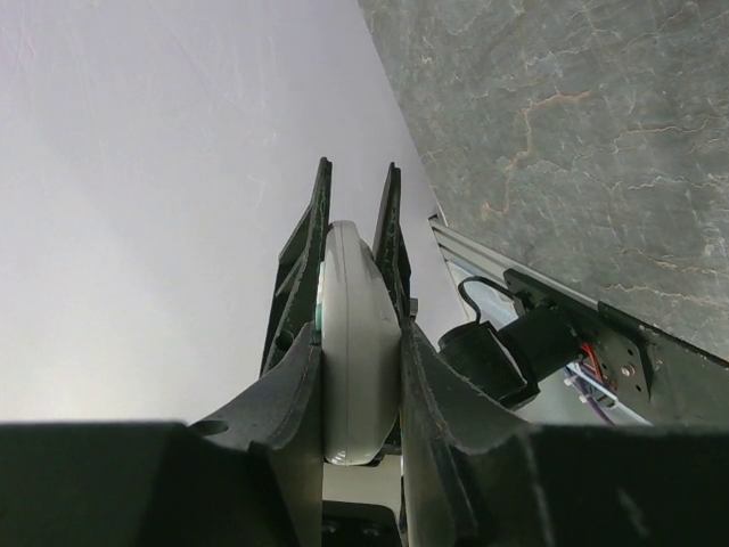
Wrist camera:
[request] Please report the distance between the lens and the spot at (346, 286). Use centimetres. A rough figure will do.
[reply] 13 cm
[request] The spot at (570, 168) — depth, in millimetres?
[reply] 363 mm
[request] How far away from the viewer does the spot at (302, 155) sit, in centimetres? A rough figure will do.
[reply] 67 cm
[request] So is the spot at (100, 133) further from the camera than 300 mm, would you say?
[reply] yep
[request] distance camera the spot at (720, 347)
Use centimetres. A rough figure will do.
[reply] 31 cm
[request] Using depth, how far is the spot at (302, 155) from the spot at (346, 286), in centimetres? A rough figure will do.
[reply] 57 cm
